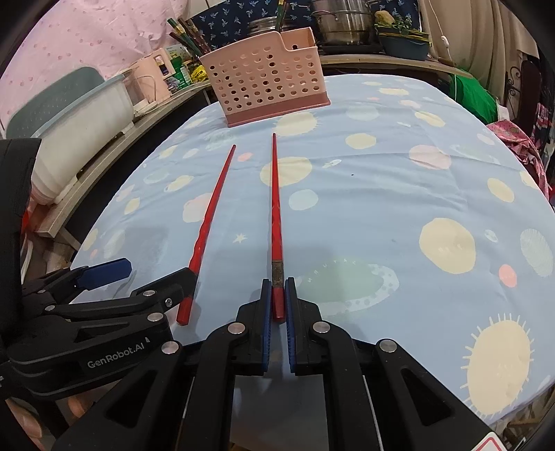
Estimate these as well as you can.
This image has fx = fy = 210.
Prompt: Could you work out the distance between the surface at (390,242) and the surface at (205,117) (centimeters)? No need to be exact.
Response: 51 cm

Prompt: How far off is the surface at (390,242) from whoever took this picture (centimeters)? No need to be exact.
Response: 13 cm

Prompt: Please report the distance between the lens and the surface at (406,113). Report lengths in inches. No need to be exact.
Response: 9 in

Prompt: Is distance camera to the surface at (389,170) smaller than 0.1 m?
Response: no

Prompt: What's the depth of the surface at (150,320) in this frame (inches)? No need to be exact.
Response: 3 in

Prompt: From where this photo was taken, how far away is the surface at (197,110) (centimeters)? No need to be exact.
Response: 72 cm

